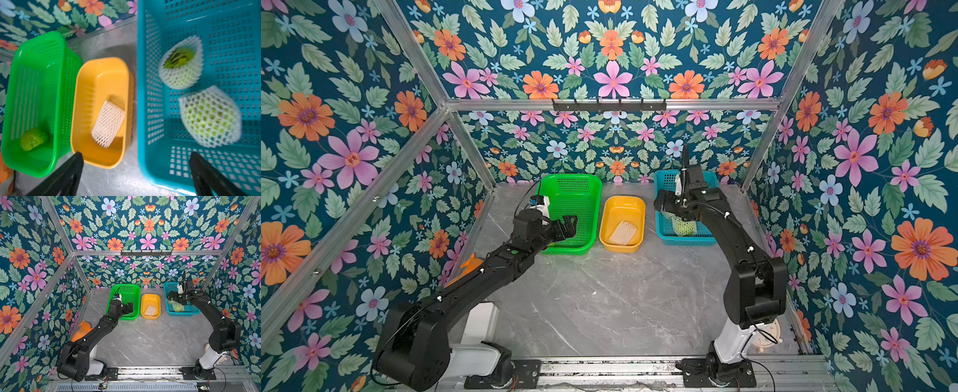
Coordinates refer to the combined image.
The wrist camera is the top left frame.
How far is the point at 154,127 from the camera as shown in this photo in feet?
0.726

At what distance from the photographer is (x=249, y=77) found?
213mm

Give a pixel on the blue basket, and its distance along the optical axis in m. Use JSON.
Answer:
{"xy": [225, 34], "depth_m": 0.234}

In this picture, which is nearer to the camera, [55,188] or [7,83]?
[55,188]

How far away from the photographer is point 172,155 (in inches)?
8.49

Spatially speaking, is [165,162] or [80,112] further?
[80,112]

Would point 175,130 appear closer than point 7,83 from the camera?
Yes

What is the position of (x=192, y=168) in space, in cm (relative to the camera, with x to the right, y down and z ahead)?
(5.0, 5.4, 9.0)

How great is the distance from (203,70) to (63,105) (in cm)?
36.6

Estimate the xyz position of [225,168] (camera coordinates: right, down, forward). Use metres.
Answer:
(0.151, 0.105, 0.173)

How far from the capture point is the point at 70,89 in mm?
330

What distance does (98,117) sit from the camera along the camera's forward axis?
0.318m

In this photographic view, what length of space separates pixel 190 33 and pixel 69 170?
32.9 cm

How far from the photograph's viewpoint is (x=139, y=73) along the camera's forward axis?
0.198 m

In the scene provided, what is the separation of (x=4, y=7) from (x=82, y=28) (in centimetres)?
21.1

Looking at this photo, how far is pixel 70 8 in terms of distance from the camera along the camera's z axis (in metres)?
0.316

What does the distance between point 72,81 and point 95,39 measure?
0.550 ft

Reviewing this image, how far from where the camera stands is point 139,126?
0.617ft
